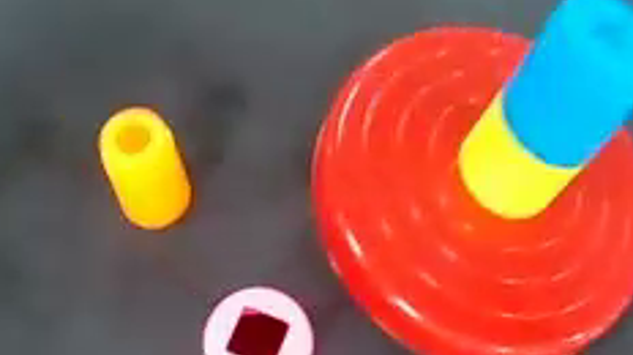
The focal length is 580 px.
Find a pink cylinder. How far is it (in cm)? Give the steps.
Pixel: (257, 331)
Edges: (203, 348), (312, 348)
Size in the image = 312 - 203 = 109 px
True size ~ 3.5 cm
Depth = focal length * true size / size in the image = 580 * 3.5 / 109 = 18.6 cm
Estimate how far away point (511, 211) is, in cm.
22.5
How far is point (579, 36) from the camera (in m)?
0.146
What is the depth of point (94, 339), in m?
0.240
